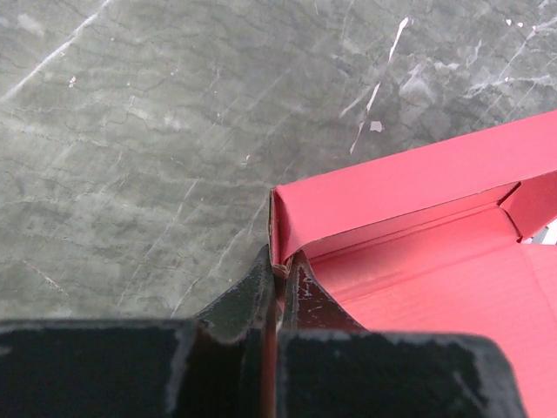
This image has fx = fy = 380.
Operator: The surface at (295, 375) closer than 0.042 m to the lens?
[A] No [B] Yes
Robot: [B] Yes
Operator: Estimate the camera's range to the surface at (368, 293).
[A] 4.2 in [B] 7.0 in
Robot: [B] 7.0 in
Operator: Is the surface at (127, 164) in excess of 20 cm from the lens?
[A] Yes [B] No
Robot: [B] No
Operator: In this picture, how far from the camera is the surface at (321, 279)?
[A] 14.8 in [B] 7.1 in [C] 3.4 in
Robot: [B] 7.1 in
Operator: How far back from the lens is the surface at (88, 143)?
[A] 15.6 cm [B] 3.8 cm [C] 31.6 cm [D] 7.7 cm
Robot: [A] 15.6 cm
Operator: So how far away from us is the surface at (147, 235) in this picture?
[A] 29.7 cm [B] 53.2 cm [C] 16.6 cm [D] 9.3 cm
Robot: [C] 16.6 cm
